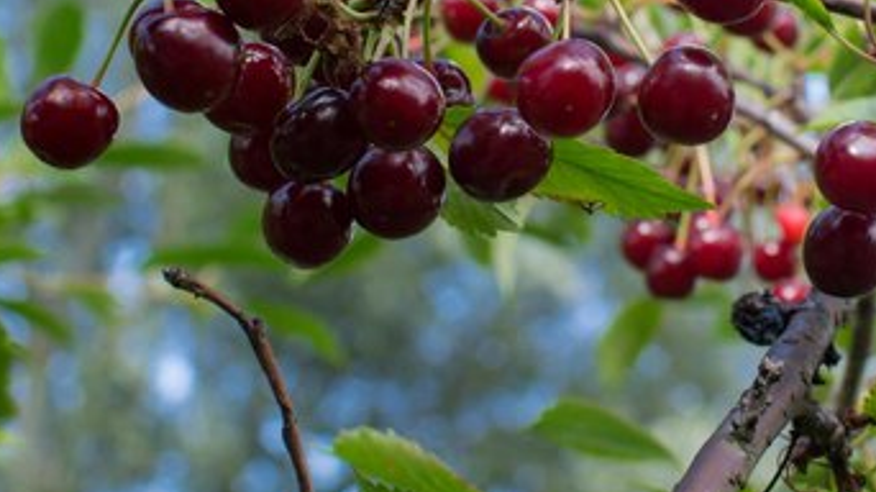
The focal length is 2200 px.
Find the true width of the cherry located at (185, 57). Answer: 18 millimetres
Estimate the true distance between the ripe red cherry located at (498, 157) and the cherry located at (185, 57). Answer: 58 millimetres
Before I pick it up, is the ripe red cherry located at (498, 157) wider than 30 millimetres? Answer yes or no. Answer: No
